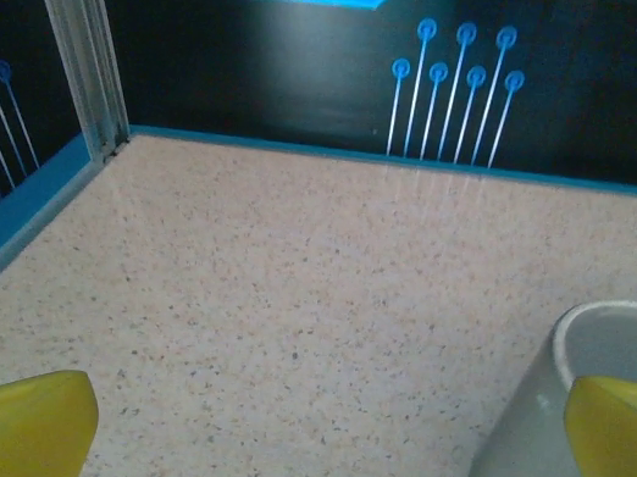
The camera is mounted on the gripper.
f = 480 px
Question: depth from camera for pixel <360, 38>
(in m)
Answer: approximately 0.45 meters

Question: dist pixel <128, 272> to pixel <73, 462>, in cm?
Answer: approximately 28 centimeters

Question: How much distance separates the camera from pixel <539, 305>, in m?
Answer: approximately 0.34 meters

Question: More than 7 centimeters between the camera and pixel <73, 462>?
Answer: yes

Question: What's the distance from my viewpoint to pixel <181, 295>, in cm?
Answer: approximately 33 centimeters

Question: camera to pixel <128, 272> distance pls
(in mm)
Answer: approximately 348 millimeters

